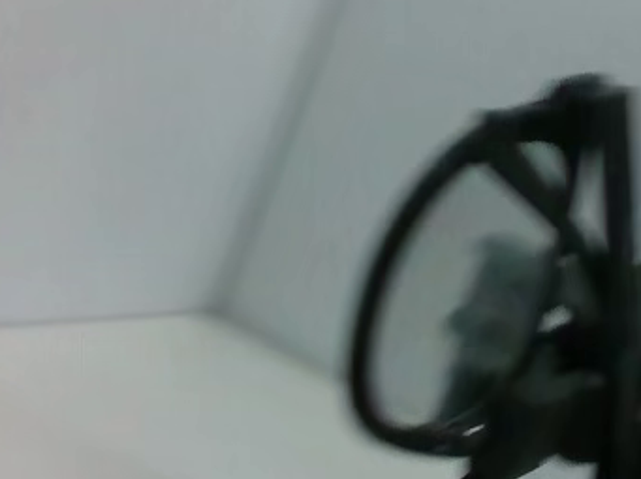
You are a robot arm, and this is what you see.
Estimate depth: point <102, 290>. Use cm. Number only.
70.7
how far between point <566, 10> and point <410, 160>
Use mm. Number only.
145
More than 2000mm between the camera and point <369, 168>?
no
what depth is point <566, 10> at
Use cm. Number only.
77.2
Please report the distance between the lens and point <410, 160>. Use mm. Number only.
812
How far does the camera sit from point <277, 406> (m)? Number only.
0.716
